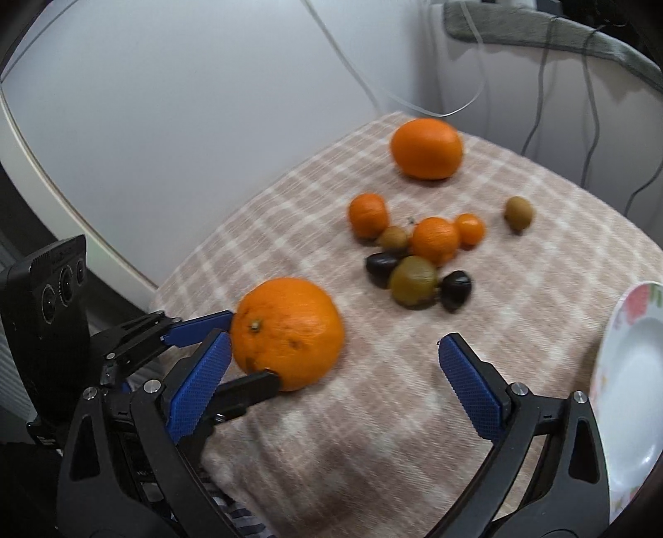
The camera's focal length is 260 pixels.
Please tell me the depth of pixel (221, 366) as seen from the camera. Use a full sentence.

By my estimate, pixel (221, 366) is 3.8 inches from the camera.

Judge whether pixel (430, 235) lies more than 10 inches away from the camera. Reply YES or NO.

NO.

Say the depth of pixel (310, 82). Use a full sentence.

The camera sees pixel (310, 82) at a depth of 11.0 inches.

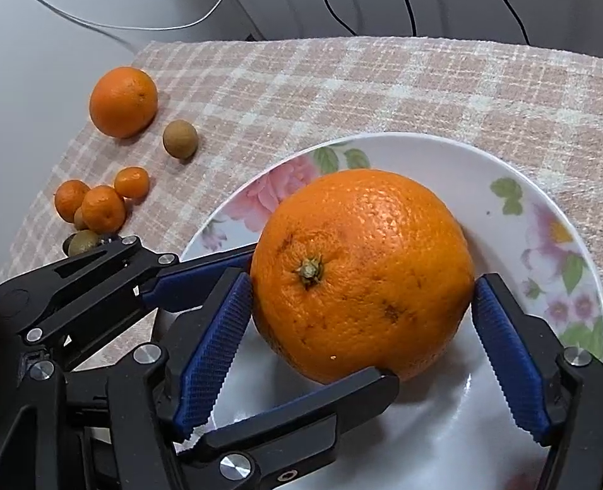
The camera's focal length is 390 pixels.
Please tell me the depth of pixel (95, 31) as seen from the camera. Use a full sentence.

By my estimate, pixel (95, 31) is 15.9 inches from the camera.

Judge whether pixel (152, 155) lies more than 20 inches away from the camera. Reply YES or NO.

NO.

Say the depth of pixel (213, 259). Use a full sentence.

The camera sees pixel (213, 259) at a depth of 5.8 inches.

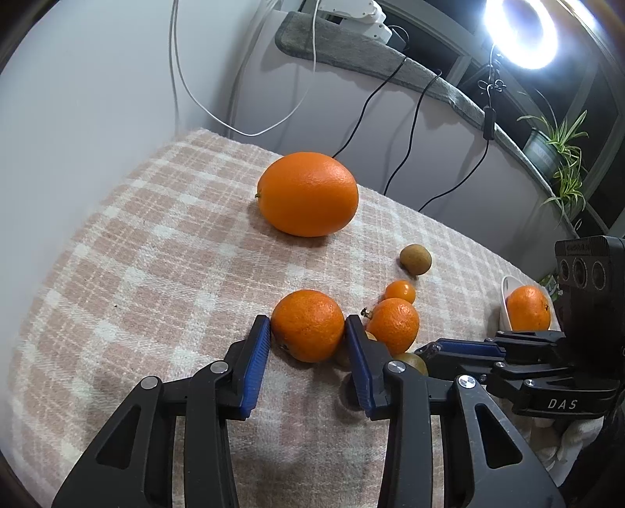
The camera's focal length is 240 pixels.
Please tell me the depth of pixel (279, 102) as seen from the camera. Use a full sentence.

By my estimate, pixel (279, 102) is 14.1 inches from the camera.

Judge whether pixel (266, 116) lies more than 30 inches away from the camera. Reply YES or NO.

NO.

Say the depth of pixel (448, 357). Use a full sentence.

The camera sees pixel (448, 357) at a depth of 5.0 inches.

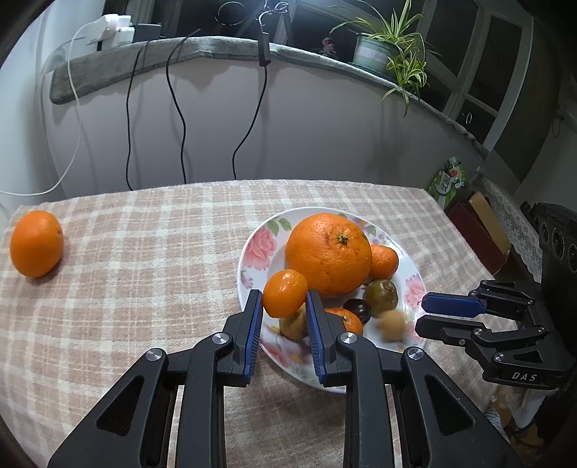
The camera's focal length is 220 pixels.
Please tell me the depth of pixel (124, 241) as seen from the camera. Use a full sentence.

By my estimate, pixel (124, 241) is 7.2 inches from the camera.

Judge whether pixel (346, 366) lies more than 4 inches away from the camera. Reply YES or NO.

NO.

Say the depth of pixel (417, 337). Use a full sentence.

The camera sees pixel (417, 337) at a depth of 6.0 inches.

